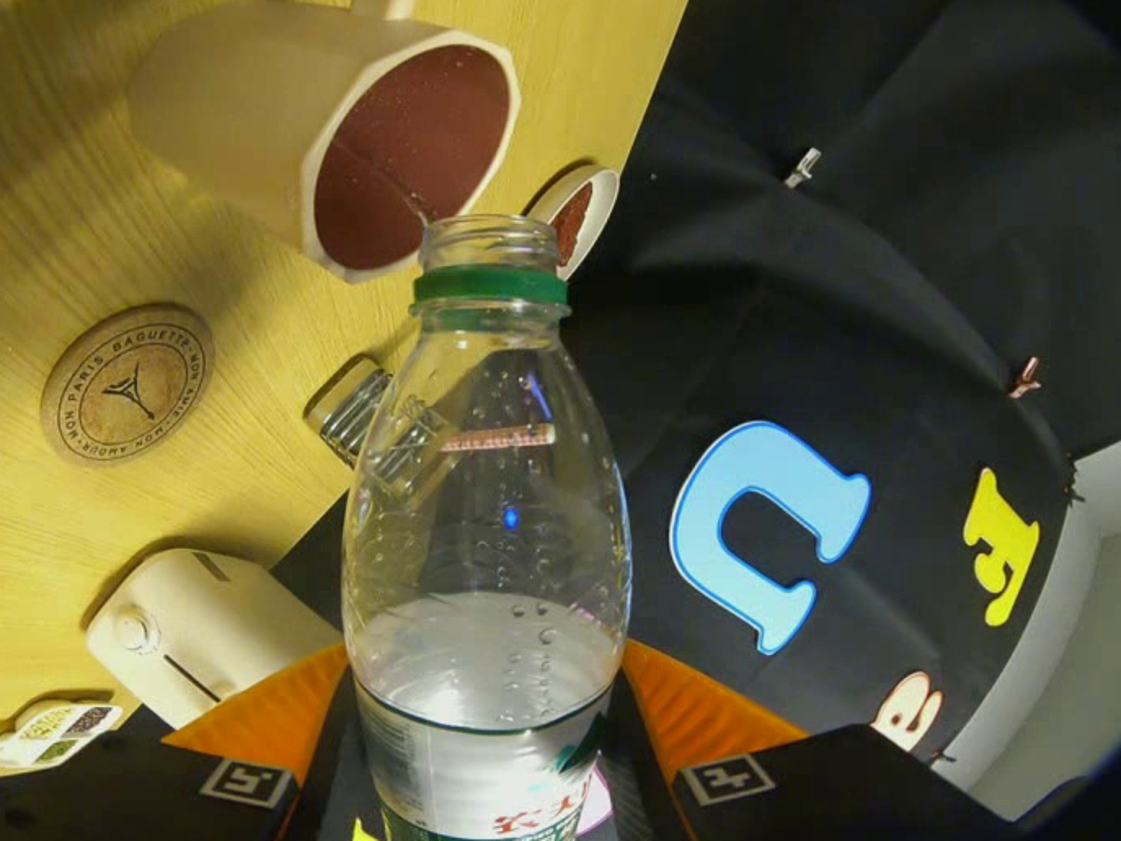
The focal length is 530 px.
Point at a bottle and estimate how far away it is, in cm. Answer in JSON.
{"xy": [485, 515], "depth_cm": 9.4}
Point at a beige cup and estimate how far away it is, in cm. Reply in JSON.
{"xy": [333, 111], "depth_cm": 10.0}
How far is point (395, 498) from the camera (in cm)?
9.8
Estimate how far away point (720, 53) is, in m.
0.678
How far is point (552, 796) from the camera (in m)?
0.093
